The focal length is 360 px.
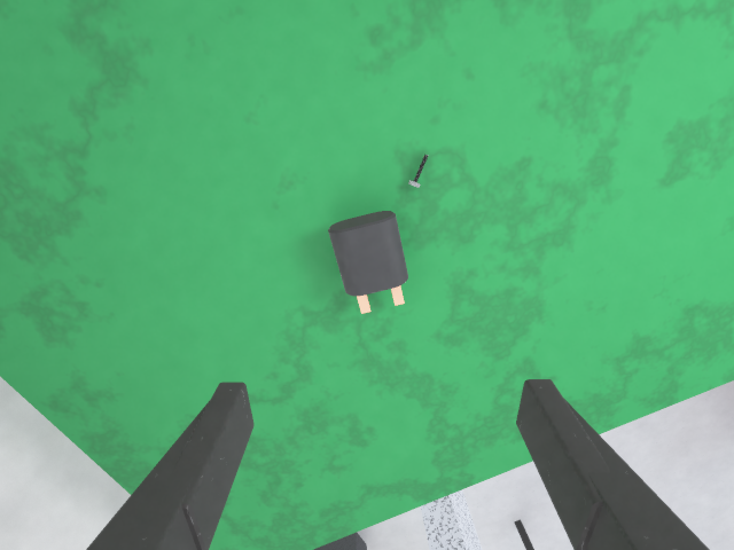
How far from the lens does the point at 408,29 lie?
0.625 feet

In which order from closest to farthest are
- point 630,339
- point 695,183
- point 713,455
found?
point 695,183 → point 630,339 → point 713,455

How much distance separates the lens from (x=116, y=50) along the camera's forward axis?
186 millimetres

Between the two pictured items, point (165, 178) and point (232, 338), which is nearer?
point (165, 178)

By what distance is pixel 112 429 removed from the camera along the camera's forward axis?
0.890 feet

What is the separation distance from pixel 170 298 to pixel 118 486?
0.351 metres

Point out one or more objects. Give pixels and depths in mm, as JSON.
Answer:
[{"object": "bolt", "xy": [419, 172], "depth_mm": 213}, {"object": "charger", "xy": [369, 256], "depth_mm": 208}]

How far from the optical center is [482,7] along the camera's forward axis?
0.189 m

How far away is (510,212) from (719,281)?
16.7 cm

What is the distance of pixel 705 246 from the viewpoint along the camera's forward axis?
248 millimetres

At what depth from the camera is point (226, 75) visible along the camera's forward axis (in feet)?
0.633

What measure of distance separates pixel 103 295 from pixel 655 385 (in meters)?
0.408

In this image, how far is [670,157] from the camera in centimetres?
22.4

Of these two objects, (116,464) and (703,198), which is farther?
(116,464)

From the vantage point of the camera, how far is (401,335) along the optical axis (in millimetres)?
258

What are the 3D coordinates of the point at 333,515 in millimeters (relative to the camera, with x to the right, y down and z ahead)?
(-30, 211, 320)

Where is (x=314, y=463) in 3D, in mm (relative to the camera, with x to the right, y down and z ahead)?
(-42, 153, 296)

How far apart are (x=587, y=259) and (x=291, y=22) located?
229mm
